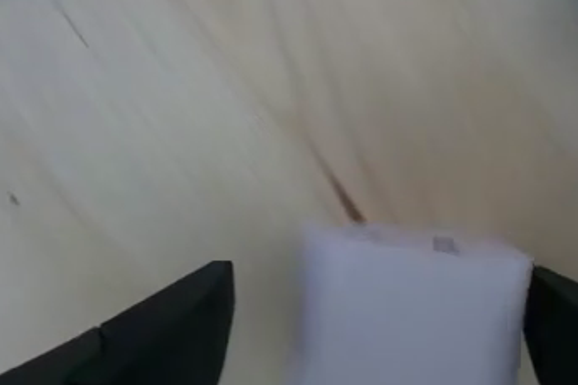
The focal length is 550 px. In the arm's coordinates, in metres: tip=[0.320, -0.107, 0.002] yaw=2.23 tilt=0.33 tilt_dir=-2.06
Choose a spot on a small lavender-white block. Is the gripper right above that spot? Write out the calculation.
Small lavender-white block: pixel (407, 347)
Going straight down, the gripper lands at: (374, 287)
Gap right in the image: about 0.007 m
Gap up in the image: about -0.006 m
Image right, in the arm's axes = (cos(yaw), sin(yaw)) = (cos(2.23), sin(2.23)) = (-0.612, 0.790)
Image up, in the arm's axes = (-sin(yaw), cos(yaw)) = (-0.790, -0.612)
Move = gap right * image right + gap up * image up = 0.007 * (-0.612, 0.790) + (-0.006) * (-0.790, -0.612) = (0.000, 0.009) m
Goal = tip + move = (0.320, -0.107) + (0.000, 0.009) = (0.320, -0.098) m
Length of the move = sqrt(0.000^2 + 0.009^2) = 0.009 m
Lined up (within 0.02 m)? 0.009 < 0.02, so yes
